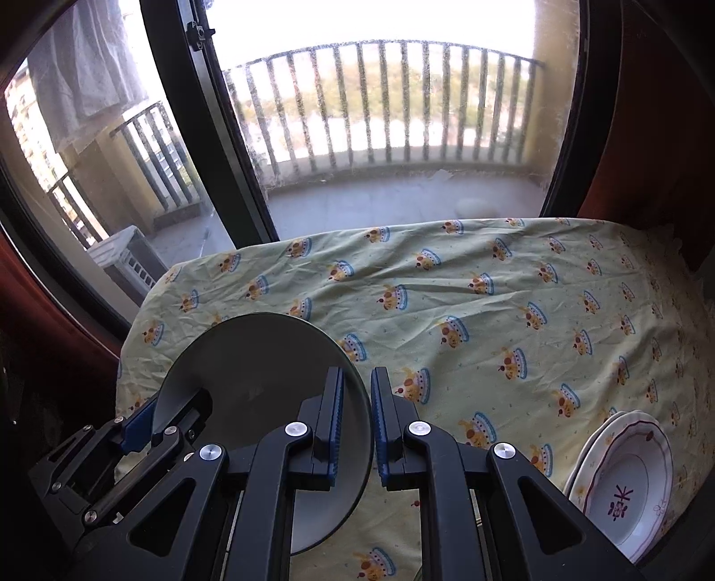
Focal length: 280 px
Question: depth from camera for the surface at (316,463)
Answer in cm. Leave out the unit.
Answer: 7.0

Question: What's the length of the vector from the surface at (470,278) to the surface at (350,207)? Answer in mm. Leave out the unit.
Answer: 355

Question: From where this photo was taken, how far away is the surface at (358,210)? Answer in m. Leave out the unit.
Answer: 0.598

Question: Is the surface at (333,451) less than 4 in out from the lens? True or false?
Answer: true

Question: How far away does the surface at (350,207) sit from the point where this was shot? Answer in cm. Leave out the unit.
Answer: 59.1

